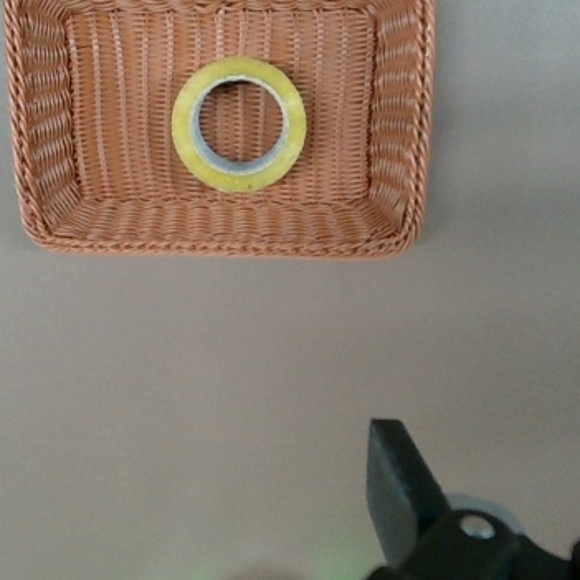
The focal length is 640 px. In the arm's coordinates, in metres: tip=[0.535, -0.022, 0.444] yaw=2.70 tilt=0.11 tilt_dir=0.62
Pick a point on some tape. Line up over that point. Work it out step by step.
Tape: at (228, 175)
Where the gripper would land: (237, 189)
Error right in the image ≈ -0.005 m
Error up in the image ≈ 0.020 m
Image right, in the arm's axes = (cos(yaw), sin(yaw)) = (cos(2.70), sin(2.70)) = (-0.904, 0.427)
Image up, in the arm's axes = (-sin(yaw), cos(yaw)) = (-0.427, -0.904)
Move = error right * image right + error up * image up = -0.005 * (-0.904, 0.427) + 0.020 * (-0.427, -0.904) = (-0.004, -0.020) m
Goal = tip + move = (0.535, -0.022) + (-0.004, -0.020) = (0.531, -0.042) m
Distance to move = sqrt((-0.004)^2 + (-0.020)^2) = 0.02040 m
Lined up to begin with (within 0.02 m)? 0.02040 >= 0.02, so no
